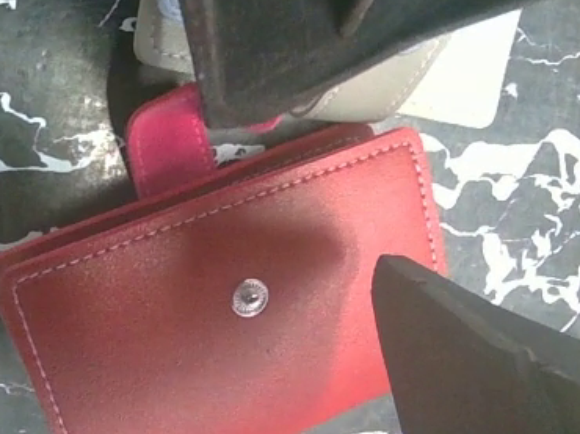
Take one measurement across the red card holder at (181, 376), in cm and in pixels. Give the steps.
Physical span ≈ 10.2 cm
Opposite edges: (38, 395), (438, 230)
Span in pixels = sqrt((438 - 38)^2 + (395 - 230)^2) = 433 px
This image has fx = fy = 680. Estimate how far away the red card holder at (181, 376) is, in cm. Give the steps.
Distance = focal length * physical span / span in pixels = 680 * 10.2 / 433 = 16.0 cm
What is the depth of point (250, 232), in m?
0.15
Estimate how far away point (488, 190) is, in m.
0.20
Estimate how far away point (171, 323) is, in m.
0.15
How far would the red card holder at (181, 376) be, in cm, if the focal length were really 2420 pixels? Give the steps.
Distance = focal length * physical span / span in pixels = 2420 * 10.2 / 433 = 57.0 cm
